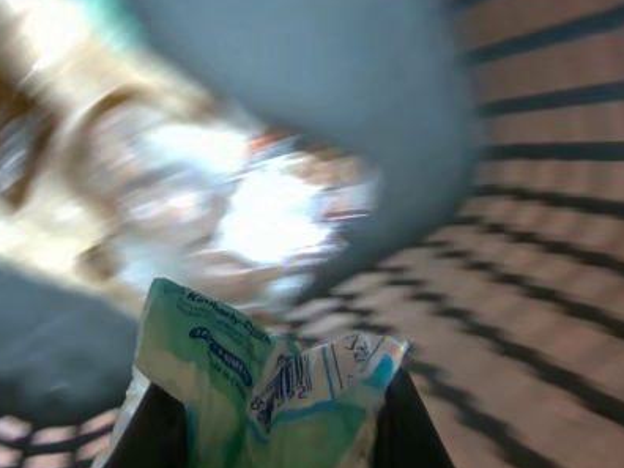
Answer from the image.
Query: distance camera point (230,188)
Answer in a sentence.
Result: In camera coordinates, point (230,188) has a depth of 278 millimetres.
Query: Quick one: depth of the pale green packet at pixel (221,358)? Answer in a sentence.
Result: The distance from the camera to the pale green packet at pixel (221,358) comes out to 82 millimetres.
Query: How far are the pale green packet at pixel (221,358) and point (211,51) from each other? Answer in a sentence.
Result: The pale green packet at pixel (221,358) and point (211,51) are 259 millimetres apart.
Query: Quick one: point (353,238) nearer the lens than point (390,390)?
Result: No.
Query: what is distance of point (301,222) to the camera
Answer in a sentence.
Result: The range from the camera to point (301,222) is 296 millimetres.
Query: How far is it from point (317,41) over to point (390,390)? Answer in a sentence.
Result: Taking depth into account, point (317,41) and point (390,390) are 284 millimetres apart.
